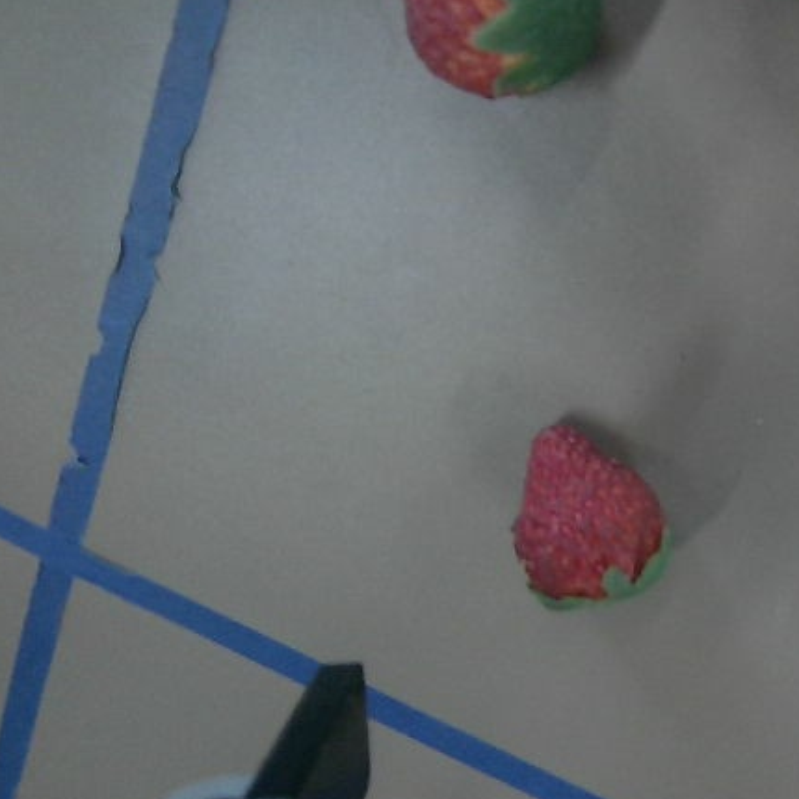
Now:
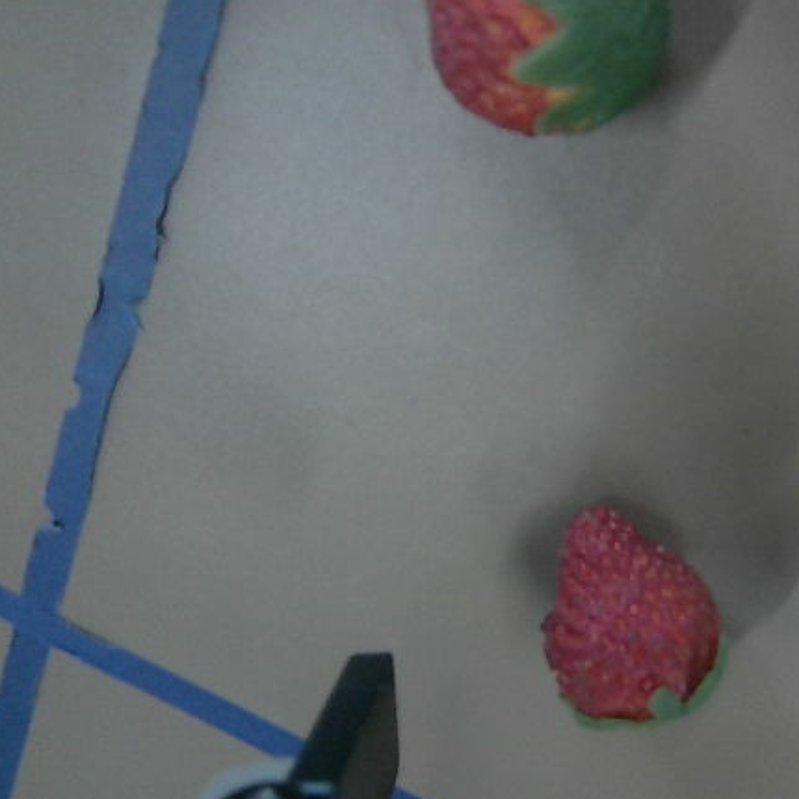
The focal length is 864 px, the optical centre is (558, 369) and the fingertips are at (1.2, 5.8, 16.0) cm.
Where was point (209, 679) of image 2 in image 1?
[218, 601]
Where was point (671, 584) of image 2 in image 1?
[620, 484]
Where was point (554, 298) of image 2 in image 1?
[516, 242]
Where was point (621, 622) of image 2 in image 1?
[578, 514]
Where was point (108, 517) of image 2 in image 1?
[127, 453]
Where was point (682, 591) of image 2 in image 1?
[630, 490]
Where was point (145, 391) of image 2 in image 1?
[161, 336]
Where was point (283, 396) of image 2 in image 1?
[283, 337]
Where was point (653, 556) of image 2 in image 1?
[605, 463]
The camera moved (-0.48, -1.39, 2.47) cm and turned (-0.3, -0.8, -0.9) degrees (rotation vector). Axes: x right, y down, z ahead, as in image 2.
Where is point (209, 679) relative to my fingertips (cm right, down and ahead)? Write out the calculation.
Match in image 1: (218, 601)
Lens distortion: small
Corrected for the turn = (218, 601) rotated by (0.3, 0.8, 0.9) degrees = (229, 590)
Disparity in y = 590 − 679 = -89 px
Pixels from centre = 590 − 369 = 221 px
Depth = (focal length × move down − pixels from centre × move ahead) ÷ disparity = (864 × (-1.39) − 221 × 2.47) ÷ (-89) = (-1200.96 − 545.87) ÷ (-89) = -1746.83 ÷ (-89) = 19.6 cm
Right of the camera = (x − centre x) × depth ÷ focal length = (209 − 558) × 19.6 ÷ 864 = -7.9 cm
Down from the camera = (y − centre y) × depth ÷ focal length = (679 − 369) × 19.6 ÷ 864 = 7.0 cm
Offset = (right, down, depth) − fingertips = (-7.9, 7.0, 19.6) − (1.2, 5.8, 16.0) = (-9.1, 1.2, 3.6) cm
Between the fingers? no
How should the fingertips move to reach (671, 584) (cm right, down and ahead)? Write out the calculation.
Match in image 1: (620, 484)
Lens distortion: small
Corrected for the turn = (620, 484) rotated by (0.3, 0.8, 0.9) degrees = (630, 481)
Disparity in y = 481 − 584 = -103 px
Pixels from centre = 481 − 369 = 112 px
Depth = (focal length × move down − pixels from centre × move ahead) ÷ disparity = (864 × (-1.39) − 112 × 2.47) ÷ (-103) = (-1200.96 − 276.64) ÷ (-103) = -1477.6 ÷ (-103) = 14.3 cm
Right of the camera = (x − centre x) × depth ÷ focal length = (671 − 558) × 14.3 ÷ 864 = 1.9 cm
Down from the camera = (y − centre y) × depth ÷ focal length = (584 − 369) × 14.3 ÷ 864 = 3.6 cm
Offset = (right, down, depth) − fingertips = (1.9, 3.6, 14.3) − (1.2, 5.8, 16.0) = (0.7, -2.2, -1.7) cm
Between the fingers? no
